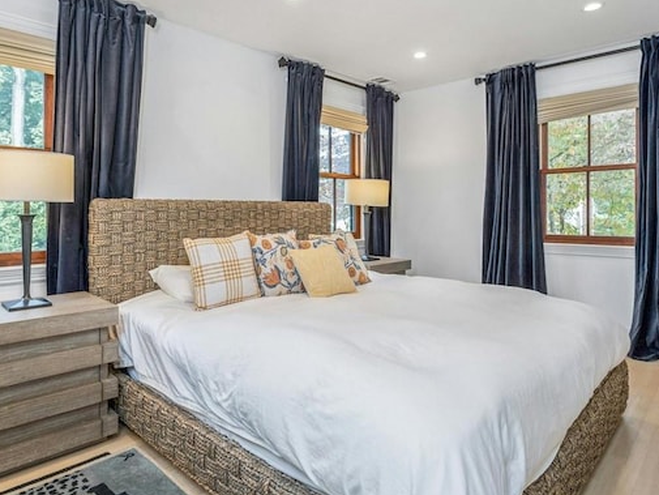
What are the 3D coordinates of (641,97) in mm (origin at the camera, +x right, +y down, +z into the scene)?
(2432, -1173, 3752)

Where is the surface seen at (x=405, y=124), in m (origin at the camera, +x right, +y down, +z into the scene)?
(0.84, -1.37, 5.21)

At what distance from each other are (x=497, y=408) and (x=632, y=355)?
3255 millimetres

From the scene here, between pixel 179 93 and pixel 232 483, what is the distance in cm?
267

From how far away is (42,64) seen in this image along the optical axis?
2.59 metres

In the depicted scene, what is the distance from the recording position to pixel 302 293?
2825 mm

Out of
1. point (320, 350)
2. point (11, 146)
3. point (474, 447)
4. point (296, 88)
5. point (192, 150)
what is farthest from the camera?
point (296, 88)

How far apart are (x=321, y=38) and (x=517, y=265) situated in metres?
2.62

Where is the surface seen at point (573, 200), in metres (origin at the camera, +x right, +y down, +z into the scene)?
(2.22, -0.43, 4.33)

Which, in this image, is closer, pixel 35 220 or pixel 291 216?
pixel 35 220

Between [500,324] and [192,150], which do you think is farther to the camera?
[192,150]

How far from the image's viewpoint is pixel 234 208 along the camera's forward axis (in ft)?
11.2

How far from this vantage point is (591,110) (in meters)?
4.10

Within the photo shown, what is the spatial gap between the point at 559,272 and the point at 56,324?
13.4 ft

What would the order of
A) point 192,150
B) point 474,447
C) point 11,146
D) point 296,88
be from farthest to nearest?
point 296,88 → point 192,150 → point 11,146 → point 474,447

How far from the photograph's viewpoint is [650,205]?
3718 mm

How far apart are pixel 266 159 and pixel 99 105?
1475mm

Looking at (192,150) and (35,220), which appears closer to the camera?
(35,220)

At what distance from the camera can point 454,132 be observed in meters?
4.85

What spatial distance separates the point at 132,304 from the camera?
2.48 m

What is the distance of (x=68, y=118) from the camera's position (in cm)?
256

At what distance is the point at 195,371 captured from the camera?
185 cm

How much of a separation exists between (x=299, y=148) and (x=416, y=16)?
139 cm
